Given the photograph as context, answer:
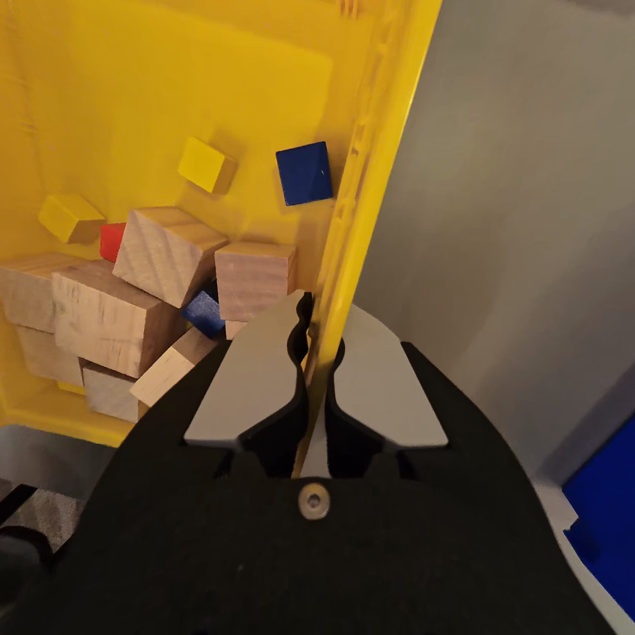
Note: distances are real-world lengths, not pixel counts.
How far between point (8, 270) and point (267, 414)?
0.197 metres

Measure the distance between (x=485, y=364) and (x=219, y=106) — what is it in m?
0.241

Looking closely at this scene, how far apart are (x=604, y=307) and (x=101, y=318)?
314mm

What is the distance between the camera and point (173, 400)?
0.073m

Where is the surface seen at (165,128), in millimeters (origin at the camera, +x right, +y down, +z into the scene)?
(-86, -107, 152)

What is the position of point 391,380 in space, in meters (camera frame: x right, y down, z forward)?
(0.022, 0.019, 0.079)

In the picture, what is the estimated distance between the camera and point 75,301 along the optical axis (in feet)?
0.488

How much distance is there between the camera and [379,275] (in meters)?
0.182

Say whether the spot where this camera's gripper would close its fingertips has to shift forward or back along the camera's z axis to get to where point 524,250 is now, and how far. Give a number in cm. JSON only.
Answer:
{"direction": "forward", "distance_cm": 2.6}

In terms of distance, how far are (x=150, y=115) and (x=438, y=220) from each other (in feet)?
0.584

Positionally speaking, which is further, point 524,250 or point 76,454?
point 76,454

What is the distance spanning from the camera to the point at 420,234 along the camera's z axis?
170mm

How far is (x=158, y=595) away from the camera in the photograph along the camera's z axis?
39 mm

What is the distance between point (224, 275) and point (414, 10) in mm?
117

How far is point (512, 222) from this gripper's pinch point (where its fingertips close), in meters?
0.131

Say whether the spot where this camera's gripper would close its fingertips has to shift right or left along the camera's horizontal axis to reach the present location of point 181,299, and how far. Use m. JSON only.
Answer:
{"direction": "left", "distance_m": 0.075}

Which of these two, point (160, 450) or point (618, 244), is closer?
point (160, 450)

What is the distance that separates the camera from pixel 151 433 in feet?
0.211

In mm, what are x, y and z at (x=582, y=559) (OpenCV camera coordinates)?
(205, 187, 207)

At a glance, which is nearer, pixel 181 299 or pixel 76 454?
pixel 181 299

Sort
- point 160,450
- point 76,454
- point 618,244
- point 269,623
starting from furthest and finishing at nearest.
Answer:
point 76,454, point 618,244, point 160,450, point 269,623

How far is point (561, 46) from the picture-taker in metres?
0.132

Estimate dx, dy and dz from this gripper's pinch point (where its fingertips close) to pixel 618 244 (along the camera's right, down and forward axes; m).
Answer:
(0.185, -0.035, 0.020)

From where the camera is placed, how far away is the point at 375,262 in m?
0.179

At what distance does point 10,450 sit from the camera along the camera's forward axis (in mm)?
282

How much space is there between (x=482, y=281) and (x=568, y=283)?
5.4 cm

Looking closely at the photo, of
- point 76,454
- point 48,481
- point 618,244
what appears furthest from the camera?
point 48,481
